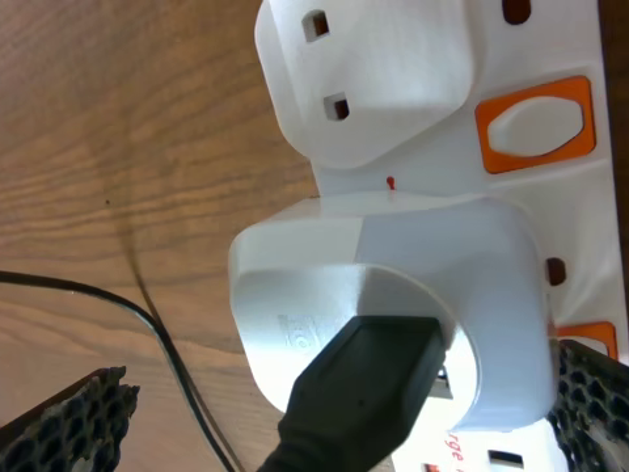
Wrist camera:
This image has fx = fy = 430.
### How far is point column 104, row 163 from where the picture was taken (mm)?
It's roughly 195 mm from the lens.

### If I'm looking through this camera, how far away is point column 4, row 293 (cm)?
About 30 cm from the camera.

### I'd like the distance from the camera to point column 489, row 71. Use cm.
Around 8 cm.

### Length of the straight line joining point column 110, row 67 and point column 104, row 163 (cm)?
4 cm

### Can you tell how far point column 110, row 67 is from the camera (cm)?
Its depth is about 17 cm.

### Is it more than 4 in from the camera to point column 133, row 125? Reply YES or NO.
YES

